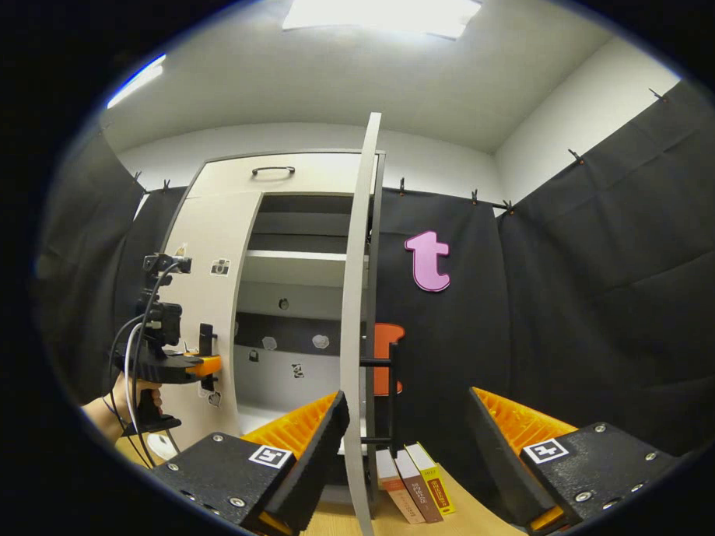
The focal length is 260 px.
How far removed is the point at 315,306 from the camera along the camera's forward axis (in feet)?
0.94

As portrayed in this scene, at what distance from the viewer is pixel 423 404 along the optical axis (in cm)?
31.3

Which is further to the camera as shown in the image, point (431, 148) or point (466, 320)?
point (431, 148)

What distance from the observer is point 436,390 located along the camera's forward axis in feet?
1.05

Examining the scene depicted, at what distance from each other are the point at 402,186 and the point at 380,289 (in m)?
0.25

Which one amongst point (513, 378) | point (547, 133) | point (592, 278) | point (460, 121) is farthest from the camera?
point (460, 121)

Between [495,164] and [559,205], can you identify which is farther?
[495,164]

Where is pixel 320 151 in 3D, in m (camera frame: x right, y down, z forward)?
(-0.044, -0.138, 0.234)

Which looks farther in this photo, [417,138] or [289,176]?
[417,138]

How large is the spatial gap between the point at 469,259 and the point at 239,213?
372 millimetres

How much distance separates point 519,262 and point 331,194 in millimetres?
367

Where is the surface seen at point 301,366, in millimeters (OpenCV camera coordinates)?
(-69, 126, 260)

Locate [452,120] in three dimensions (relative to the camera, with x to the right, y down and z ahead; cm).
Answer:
(31.0, -61.8, 70.4)

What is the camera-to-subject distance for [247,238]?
0.21 m

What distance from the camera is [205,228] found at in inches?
8.18

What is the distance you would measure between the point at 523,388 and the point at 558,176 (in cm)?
42.3

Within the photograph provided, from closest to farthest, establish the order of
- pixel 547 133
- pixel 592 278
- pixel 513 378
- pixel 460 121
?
1. pixel 592 278
2. pixel 513 378
3. pixel 547 133
4. pixel 460 121

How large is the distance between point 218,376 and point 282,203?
18.6 cm

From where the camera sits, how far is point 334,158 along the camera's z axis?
22.9 centimetres

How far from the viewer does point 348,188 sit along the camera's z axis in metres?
0.21

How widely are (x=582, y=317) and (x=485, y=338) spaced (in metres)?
0.17

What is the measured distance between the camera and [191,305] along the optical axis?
0.18 meters

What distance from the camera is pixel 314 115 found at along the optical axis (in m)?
0.77
